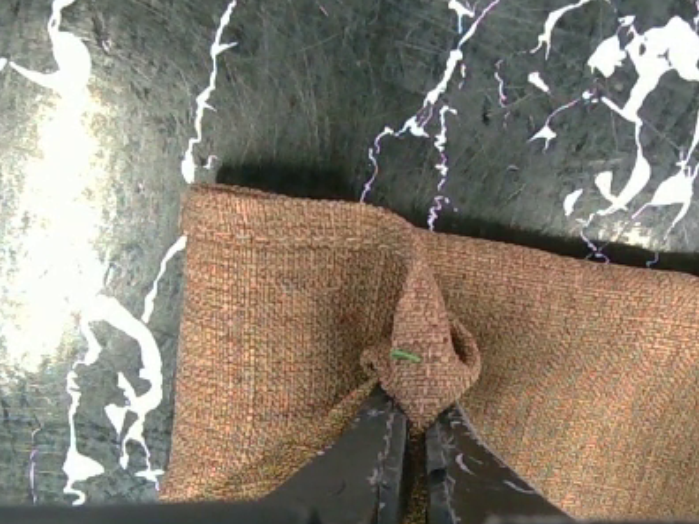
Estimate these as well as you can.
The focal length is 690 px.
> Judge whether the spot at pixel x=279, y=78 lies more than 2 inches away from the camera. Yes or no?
Yes.
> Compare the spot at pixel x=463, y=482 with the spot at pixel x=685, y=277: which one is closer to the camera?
The spot at pixel x=463, y=482.
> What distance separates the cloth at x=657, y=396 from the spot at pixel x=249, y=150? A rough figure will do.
Roughly 4 inches.
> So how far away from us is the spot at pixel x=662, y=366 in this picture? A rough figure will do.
Roughly 6 inches.
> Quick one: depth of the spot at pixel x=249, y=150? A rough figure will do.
Roughly 6 inches.
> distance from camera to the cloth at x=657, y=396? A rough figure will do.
Roughly 6 inches.
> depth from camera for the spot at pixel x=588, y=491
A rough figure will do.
Roughly 6 inches.
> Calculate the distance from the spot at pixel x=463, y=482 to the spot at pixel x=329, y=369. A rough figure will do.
Roughly 2 inches.
